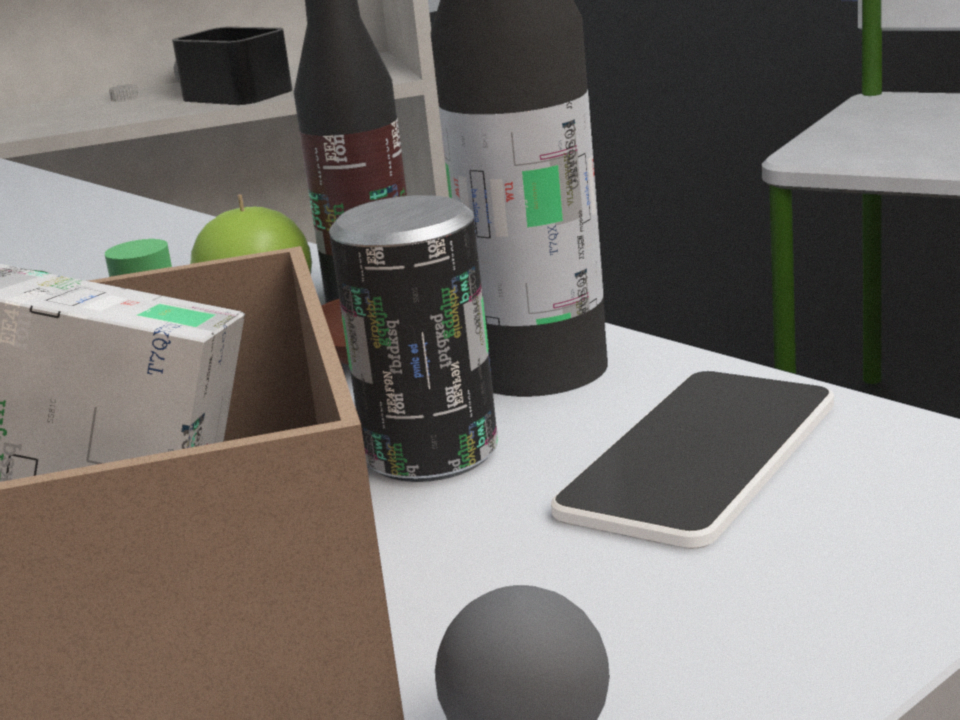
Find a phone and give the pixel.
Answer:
(694, 459)

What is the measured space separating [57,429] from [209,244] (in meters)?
0.40

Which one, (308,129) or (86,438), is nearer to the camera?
(86,438)

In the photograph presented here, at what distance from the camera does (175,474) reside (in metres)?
0.44

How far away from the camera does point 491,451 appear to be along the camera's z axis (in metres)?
0.68

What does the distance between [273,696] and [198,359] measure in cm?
11.4

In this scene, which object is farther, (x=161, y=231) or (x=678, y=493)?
(x=161, y=231)

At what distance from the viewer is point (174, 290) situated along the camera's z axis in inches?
24.38

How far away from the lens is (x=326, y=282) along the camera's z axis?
2.941 ft

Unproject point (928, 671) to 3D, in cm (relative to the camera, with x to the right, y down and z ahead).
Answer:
(15.5, 10.8, 49.8)

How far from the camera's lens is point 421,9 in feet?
5.68

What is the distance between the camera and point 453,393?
0.66m

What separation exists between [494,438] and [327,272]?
0.808 ft

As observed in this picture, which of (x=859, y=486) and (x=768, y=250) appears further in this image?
(x=768, y=250)

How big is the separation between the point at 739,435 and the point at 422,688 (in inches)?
8.62

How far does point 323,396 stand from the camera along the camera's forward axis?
54.5cm

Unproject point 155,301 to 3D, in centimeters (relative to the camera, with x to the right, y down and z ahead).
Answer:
(-11.8, -2.1, 52.5)

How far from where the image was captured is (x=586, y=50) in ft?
16.96
